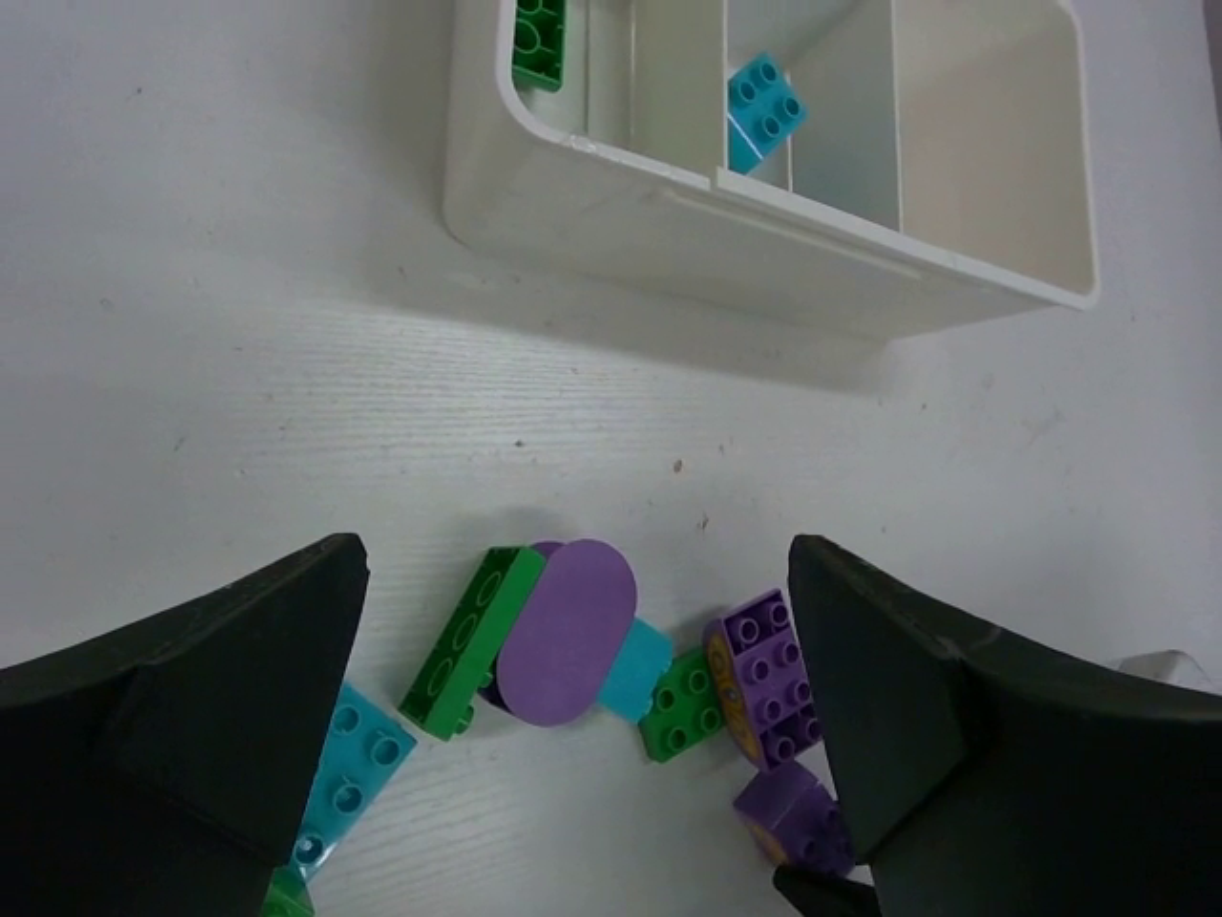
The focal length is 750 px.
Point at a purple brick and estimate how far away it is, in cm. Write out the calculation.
Position in the image: (791, 812)
Opposite edges: (765, 775), (830, 873)
Size in pixels = sqrt((830 - 765)**2 + (873 - 775)**2) = 118 px
Actual size ~ 4.8 cm
Distance = focal length * actual size / size in pixels = 750 * 4.8 / 118 = 30.5 cm
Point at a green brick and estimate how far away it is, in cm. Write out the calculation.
Position in the image: (440, 698)
Opposite edges: (425, 730), (530, 548)
Size in pixels = sqrt((530 - 425)**2 + (730 - 548)**2) = 210 px
Actual size ~ 6.3 cm
Distance = focal length * actual size / size in pixels = 750 * 6.3 / 210 = 22.5 cm
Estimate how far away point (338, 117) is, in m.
0.26
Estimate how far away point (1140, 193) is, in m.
0.54
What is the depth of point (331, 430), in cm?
24.4
